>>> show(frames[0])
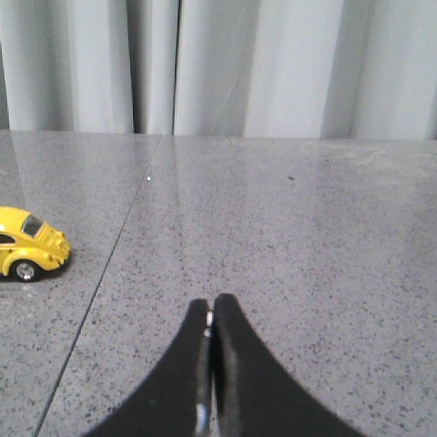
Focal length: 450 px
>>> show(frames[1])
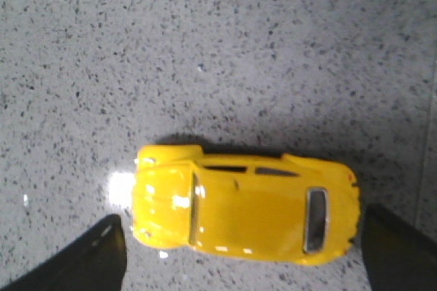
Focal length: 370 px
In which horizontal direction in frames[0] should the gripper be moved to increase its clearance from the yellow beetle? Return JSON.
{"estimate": "right"}
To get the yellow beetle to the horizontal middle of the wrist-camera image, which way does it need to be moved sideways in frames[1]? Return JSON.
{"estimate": "left"}
